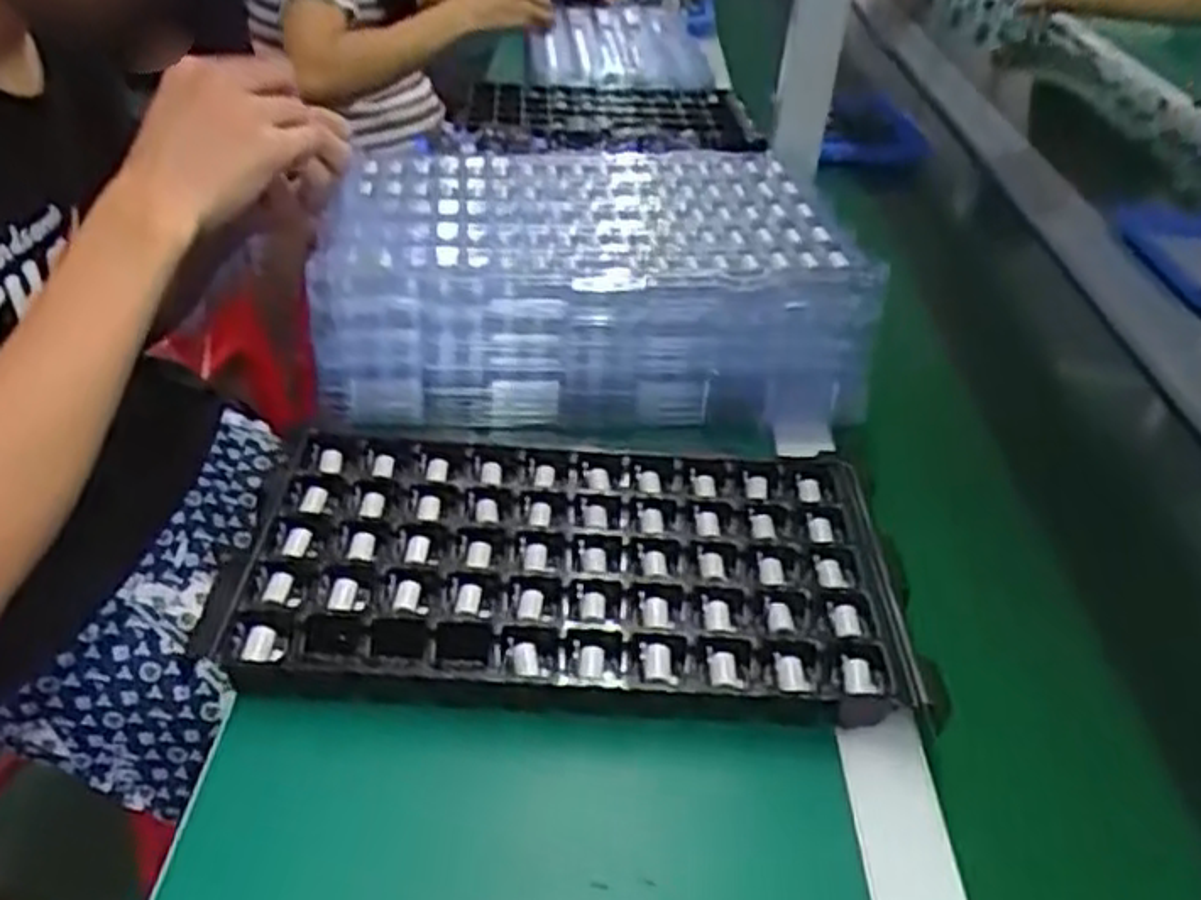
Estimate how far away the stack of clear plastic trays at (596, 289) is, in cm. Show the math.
Opposite edges: (308, 293), (884, 286)
Real size ≈ 40.9 cm
Size in the image = √((884 − 308)² + (293 − 286)²) = 576 px
Focal length ≈ 1040 px
Depth = focal length × real size ÷ size in the image = 1040 × 40.9 ÷ 576 = 73.8 cm
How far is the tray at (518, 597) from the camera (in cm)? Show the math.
Opposite edges: (197, 624), (919, 662)
Real size ≈ 40.5 cm
Size in the image = √((919 − 197)² + (662 − 624)²) = 723 px
Depth = focal length × real size ÷ size in the image = 1040 × 40.5 ÷ 723 = 58.3 cm
